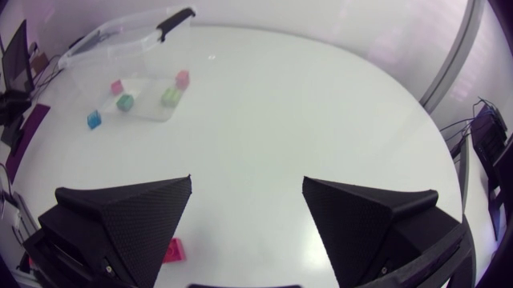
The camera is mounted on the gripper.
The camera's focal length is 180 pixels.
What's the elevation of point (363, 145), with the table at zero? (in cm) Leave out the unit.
0.0
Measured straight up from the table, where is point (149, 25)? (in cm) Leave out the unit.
14.8
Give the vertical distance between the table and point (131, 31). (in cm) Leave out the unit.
14.1
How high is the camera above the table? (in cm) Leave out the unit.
25.7
